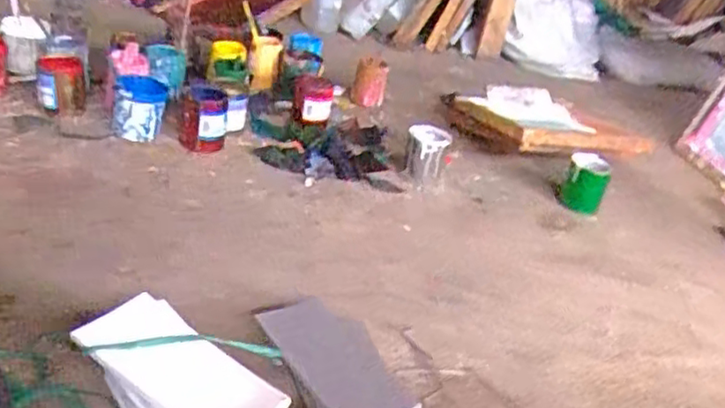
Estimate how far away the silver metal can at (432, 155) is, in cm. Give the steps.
Edge pixels: (425, 124), (425, 186)
True span: about 15.9 cm
Span in pixels = 186 - 124 = 62 px
Focal length: about 660 px
Distance from the camera = focal length * true span / span in pixels = 660 * 15.9 / 62 = 169.3 cm
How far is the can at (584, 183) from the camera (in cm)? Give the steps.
Edge pixels: (597, 154), (572, 210)
True span: about 15.4 cm
Span in pixels = sqrt((597 - 572)^2 + (210 - 154)^2) = 61 px
Distance from the camera = focal length * true span / span in pixels = 660 * 15.4 / 61 = 166.6 cm
